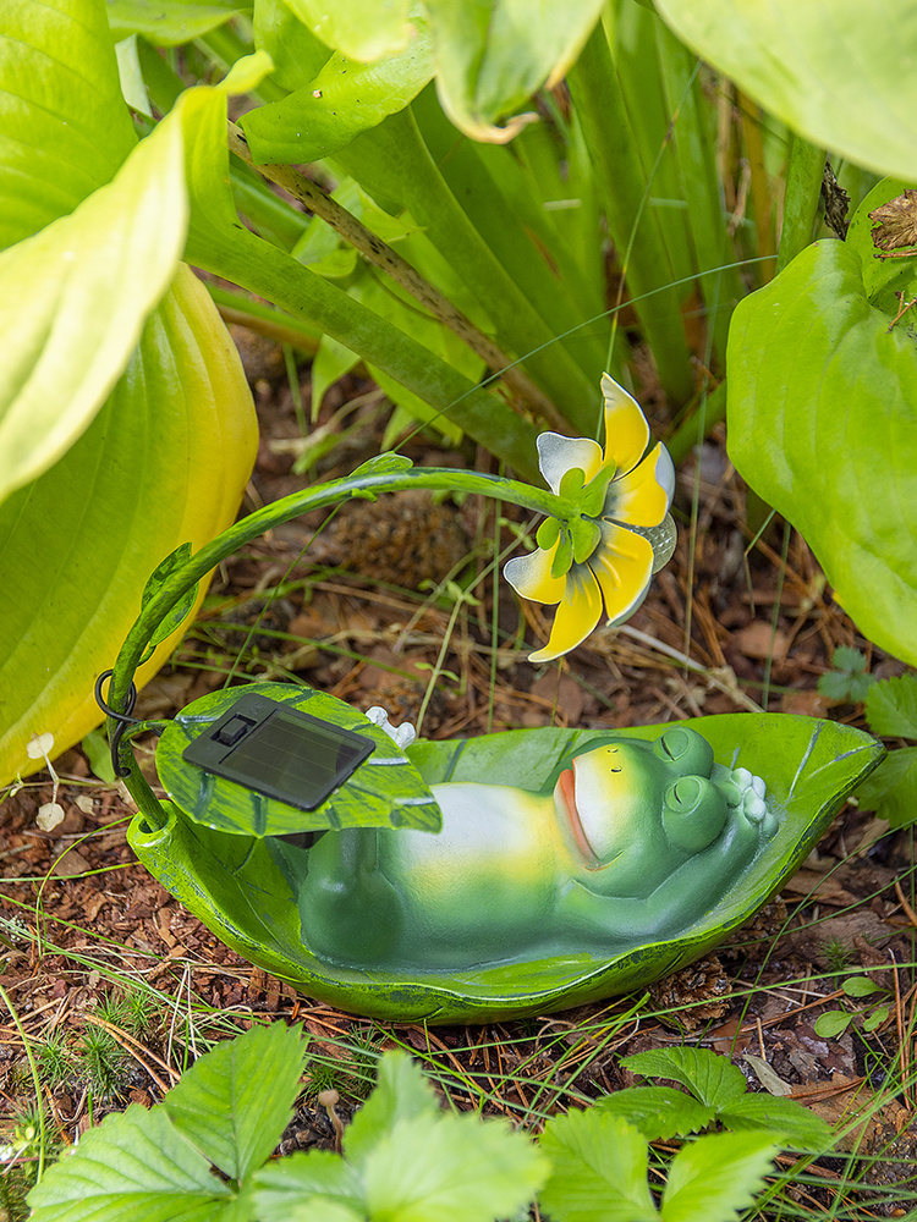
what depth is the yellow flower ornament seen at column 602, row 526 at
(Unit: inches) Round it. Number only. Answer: 19
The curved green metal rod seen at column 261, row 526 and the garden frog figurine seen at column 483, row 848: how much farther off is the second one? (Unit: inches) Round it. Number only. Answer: 3
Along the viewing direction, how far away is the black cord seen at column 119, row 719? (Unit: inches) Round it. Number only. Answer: 19
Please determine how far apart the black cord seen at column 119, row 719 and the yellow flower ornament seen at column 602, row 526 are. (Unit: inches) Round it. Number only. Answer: 7
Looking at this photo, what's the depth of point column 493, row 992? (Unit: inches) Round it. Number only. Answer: 20
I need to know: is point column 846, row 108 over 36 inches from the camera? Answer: No.
